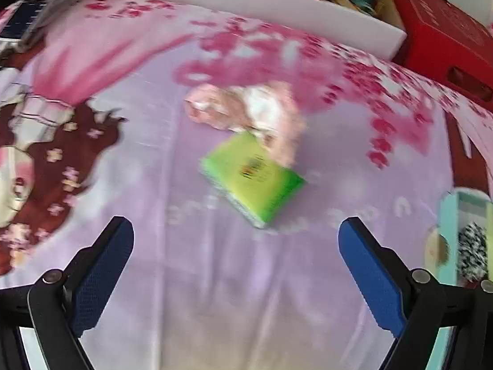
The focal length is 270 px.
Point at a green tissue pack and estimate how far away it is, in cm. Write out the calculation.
Pixel: (253, 180)
Endpoints: (216, 147), (283, 206)
Size in the image = sqrt((283 - 216)^2 + (206 - 147)^2) = 89 px
Real size ≈ 6.5 cm
Distance = focal length * real size / size in the image = 270 * 6.5 / 89 = 19.7 cm
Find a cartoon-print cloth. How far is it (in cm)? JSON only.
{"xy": [156, 160], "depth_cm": 21.4}
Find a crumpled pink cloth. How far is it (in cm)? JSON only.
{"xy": [249, 111], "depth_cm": 20.3}
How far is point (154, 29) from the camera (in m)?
0.300
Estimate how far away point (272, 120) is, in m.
0.185
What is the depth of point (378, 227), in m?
0.203
